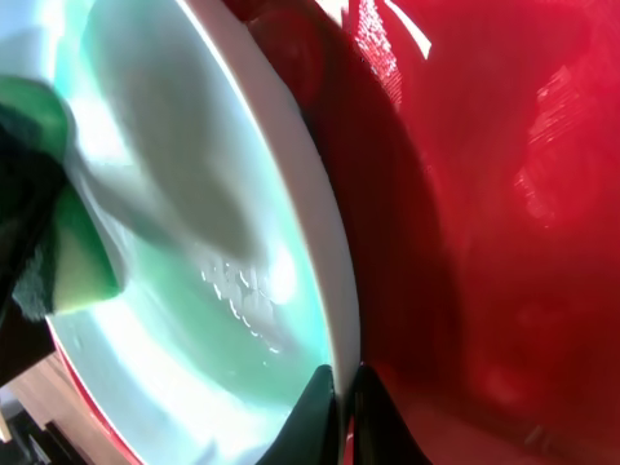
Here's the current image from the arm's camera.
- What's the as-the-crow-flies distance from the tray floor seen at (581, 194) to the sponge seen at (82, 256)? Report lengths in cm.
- Approx. 16.6 centimetres
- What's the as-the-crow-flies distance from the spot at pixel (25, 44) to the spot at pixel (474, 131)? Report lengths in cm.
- Approx. 15.6 centimetres
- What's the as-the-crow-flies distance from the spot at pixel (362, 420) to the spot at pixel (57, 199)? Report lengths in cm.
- Approx. 14.7 centimetres
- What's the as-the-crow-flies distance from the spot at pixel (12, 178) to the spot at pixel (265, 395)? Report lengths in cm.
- Approx. 11.8 centimetres
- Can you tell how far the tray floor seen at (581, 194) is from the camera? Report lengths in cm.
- Approx. 6.1 centimetres
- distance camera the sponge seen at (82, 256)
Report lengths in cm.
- Approx. 16.6 centimetres
